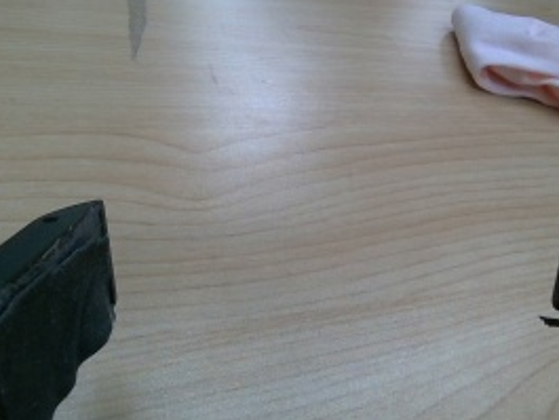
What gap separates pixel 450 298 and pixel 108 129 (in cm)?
13.7

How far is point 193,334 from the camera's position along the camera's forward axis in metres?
0.125

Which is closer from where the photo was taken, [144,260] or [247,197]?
[144,260]

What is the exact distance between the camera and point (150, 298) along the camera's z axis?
5.12 inches

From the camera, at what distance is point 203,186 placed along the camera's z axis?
0.536 feet

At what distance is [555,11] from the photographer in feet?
1.211

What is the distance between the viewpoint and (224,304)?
0.133 m

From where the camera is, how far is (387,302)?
14.4 centimetres

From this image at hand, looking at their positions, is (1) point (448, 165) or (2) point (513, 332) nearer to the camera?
(2) point (513, 332)

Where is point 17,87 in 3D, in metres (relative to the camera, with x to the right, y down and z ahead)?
(-0.103, -0.048, 0.182)

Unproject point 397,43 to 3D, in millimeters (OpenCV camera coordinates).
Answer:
(71, -99, 271)

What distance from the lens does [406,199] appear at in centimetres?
17.8

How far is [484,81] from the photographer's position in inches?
9.66

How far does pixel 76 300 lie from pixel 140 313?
5.2 cm

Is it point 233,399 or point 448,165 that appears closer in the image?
point 233,399

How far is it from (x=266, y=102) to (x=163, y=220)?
0.082 m

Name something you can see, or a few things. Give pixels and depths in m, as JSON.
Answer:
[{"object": "dark scuff", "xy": [136, 9], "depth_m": 0.242}]

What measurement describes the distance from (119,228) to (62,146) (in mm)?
44
